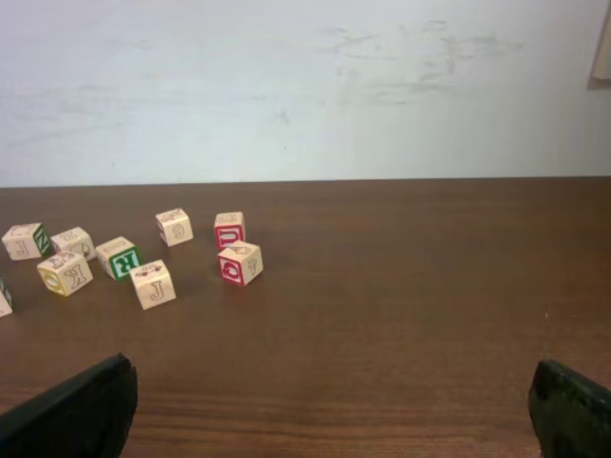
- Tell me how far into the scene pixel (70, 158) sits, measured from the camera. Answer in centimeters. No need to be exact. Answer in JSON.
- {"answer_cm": 65}
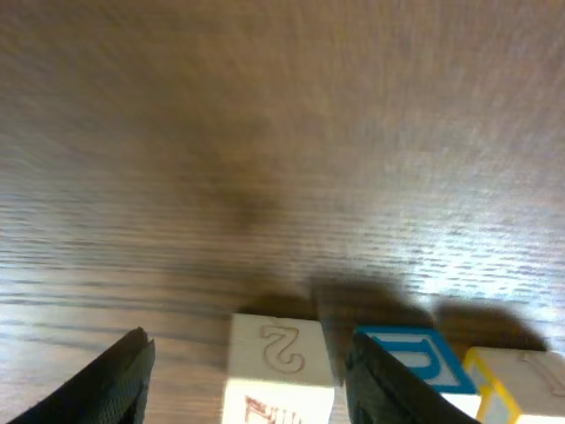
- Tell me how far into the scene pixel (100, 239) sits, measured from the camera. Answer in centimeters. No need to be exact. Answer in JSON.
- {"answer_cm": 12}
